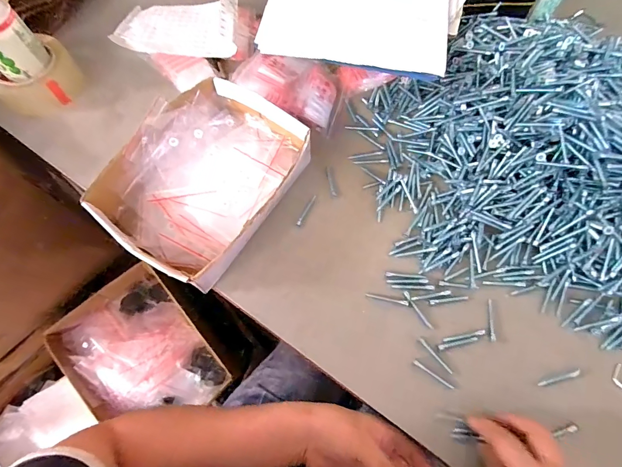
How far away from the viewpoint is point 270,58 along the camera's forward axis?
1.611ft

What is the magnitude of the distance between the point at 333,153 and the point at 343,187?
2.33 inches

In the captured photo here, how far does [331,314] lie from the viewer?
425 millimetres

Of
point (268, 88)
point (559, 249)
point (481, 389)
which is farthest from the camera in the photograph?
point (268, 88)

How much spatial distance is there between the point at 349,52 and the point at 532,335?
0.393 meters

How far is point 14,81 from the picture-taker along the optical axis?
0.465 metres

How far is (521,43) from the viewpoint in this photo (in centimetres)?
46.2

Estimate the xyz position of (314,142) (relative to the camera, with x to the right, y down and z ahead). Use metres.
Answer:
(0.005, -0.128, 0.486)

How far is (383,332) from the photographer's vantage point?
0.405 metres

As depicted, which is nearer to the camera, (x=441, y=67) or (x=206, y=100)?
(x=441, y=67)

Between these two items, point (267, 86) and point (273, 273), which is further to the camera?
point (267, 86)

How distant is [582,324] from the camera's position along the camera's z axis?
39.7 centimetres

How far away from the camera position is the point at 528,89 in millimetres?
428

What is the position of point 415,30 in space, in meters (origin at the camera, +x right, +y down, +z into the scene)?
(0.126, -0.244, 0.418)

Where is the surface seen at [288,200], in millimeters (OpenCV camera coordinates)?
(-29, -42, 444)

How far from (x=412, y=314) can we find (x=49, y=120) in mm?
562

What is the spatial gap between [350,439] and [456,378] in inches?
5.22

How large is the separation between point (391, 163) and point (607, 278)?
280mm

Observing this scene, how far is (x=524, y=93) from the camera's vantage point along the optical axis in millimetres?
428

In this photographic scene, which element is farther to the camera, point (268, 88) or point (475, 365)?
point (268, 88)

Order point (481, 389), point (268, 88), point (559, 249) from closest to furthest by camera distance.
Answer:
point (481, 389), point (559, 249), point (268, 88)

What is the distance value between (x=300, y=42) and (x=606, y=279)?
0.446 metres

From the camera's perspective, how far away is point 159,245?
16.17 inches
